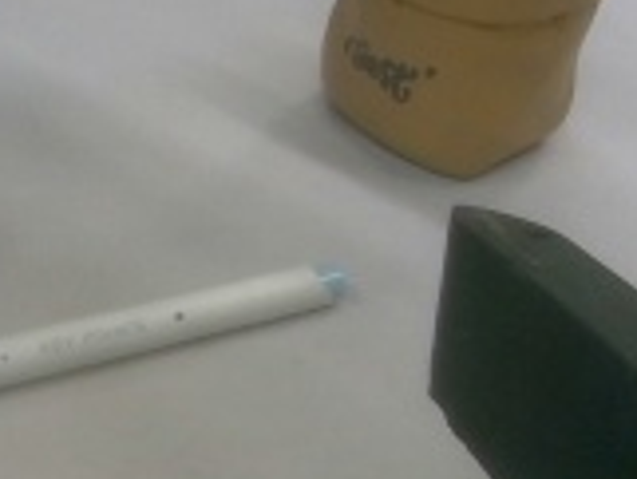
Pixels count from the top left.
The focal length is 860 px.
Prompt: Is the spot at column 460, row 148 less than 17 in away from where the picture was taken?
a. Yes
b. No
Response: a

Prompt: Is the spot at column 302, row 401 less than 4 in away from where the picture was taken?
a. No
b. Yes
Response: a

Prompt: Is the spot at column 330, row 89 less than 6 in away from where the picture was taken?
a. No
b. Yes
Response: a

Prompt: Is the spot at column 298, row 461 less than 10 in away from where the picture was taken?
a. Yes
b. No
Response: a

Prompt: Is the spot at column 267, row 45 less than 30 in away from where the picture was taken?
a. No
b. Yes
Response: b

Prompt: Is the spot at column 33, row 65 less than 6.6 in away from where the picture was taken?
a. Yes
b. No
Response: b

